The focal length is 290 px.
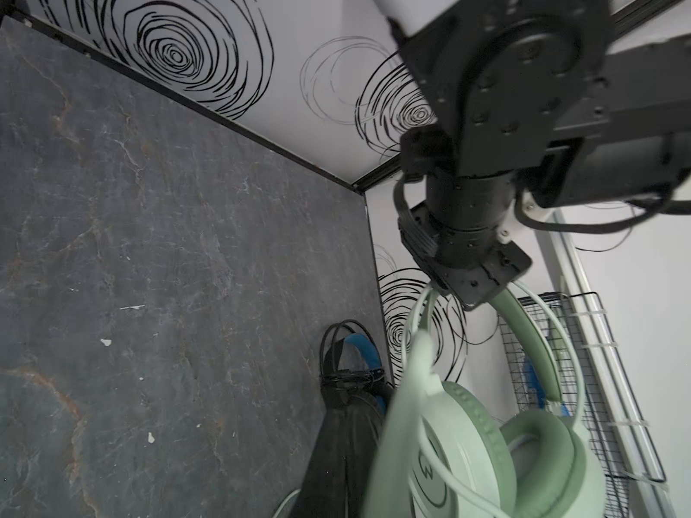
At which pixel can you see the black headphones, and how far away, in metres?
(351, 355), 0.632 metres

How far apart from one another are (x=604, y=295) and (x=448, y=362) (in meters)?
0.325

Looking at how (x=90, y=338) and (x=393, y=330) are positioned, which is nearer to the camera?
(x=90, y=338)

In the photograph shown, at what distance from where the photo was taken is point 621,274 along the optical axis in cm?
50.6

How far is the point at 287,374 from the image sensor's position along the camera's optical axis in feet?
1.643

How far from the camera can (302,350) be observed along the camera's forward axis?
1.767 ft

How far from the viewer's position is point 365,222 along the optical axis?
82.2 cm

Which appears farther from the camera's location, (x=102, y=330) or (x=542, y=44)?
(x=102, y=330)

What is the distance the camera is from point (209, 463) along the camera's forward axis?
14.77 inches

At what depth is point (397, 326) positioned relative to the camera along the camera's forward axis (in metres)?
0.779

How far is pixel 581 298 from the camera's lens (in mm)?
505

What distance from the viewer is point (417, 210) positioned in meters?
0.205

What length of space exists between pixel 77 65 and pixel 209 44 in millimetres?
187

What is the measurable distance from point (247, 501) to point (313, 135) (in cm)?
66.7

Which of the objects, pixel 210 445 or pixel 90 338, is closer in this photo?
pixel 90 338

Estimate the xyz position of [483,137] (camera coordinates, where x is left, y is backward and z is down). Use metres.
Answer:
(-0.057, -0.121, -0.048)

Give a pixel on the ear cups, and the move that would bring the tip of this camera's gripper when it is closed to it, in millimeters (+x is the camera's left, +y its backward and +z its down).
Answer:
(467, 447), offset (-86, -107, 72)

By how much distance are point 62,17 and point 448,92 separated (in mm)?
609

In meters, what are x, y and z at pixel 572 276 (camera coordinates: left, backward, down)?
(-0.407, -0.522, 0.029)
